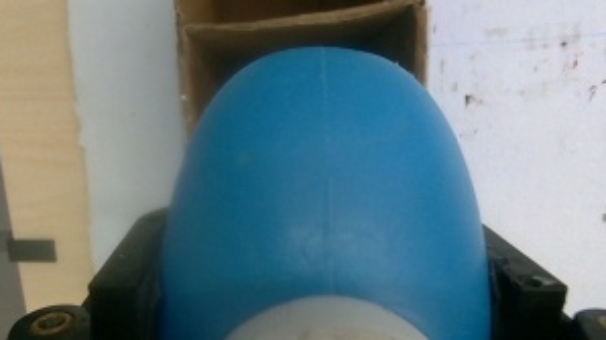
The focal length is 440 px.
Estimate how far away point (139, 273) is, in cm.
7.5
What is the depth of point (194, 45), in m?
0.188
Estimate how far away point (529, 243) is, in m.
0.350
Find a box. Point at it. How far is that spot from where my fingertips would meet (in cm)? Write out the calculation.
Where the fingertips would meet: at (296, 237), depth ≈ 11.4 cm
Box: at (257, 9), depth ≈ 32.5 cm
Ahead = object depth - fingertip depth = 32.5 - 11.4 = 21.1 cm
Right of the fingertips ≈ -1.1 cm
Down from the fingertips ≈ -15.4 cm
Straight-line distance = sqrt(ahead^2 + right^2 + down^2) = sqrt(21.1^2 + (-1.1)^2 + (-15.4)^2) = 26.1 cm
